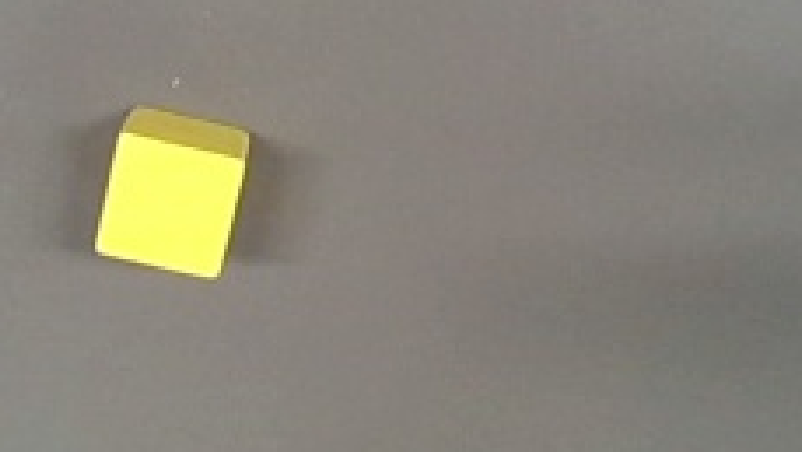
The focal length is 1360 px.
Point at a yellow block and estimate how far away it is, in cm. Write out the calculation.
Location: (180, 166)
Endpoints: (156, 268), (189, 121)
Apparent span = sqrt((189 - 156)^2 + (268 - 121)^2) = 151 px
Actual span ≈ 5.8 cm
Distance from the camera = focal length * actual span / apparent span = 1360 * 5.8 / 151 = 52.2 cm
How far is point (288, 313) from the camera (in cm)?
57.2
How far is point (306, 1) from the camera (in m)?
0.550
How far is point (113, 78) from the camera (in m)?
0.557
